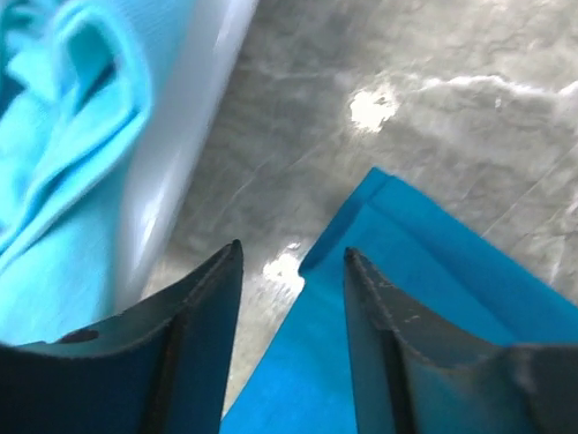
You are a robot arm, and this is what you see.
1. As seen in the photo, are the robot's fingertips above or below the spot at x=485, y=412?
above
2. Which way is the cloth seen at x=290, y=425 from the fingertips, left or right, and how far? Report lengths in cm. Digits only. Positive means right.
-0.3
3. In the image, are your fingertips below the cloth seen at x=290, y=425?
no
